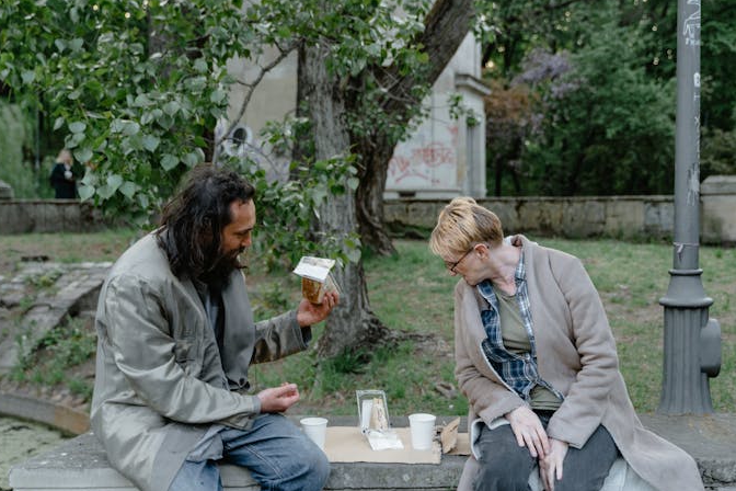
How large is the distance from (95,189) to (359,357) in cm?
301

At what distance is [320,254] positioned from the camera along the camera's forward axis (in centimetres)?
528

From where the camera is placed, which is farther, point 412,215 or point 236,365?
point 412,215

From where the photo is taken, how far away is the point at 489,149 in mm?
26717

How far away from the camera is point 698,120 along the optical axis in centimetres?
437

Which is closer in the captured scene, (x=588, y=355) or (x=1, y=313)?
(x=588, y=355)

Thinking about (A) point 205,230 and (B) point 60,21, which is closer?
(A) point 205,230

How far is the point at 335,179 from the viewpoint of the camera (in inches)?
193

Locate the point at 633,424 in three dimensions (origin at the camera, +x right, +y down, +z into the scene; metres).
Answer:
(1.03, 0.69, 3.37)

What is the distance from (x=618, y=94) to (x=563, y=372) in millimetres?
18726

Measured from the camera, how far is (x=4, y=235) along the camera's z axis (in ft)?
51.0

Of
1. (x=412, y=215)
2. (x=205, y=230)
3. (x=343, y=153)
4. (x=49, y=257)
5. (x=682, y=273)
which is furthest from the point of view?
(x=412, y=215)

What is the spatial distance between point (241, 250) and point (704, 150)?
56.7ft

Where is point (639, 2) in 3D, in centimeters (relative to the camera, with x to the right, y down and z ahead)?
(716, -640, 2300)

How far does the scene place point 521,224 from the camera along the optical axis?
14.3 m

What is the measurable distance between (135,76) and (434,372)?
10.5 feet

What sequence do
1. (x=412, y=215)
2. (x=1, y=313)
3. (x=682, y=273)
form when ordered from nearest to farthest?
(x=682, y=273)
(x=1, y=313)
(x=412, y=215)

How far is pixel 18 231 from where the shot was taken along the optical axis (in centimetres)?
1582

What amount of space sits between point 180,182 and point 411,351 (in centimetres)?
290

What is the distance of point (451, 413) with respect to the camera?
19.5 feet

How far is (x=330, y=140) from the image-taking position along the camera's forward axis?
6529 millimetres

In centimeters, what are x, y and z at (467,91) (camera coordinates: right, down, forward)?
(217, -336, 1907)

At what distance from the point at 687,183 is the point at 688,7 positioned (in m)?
0.87
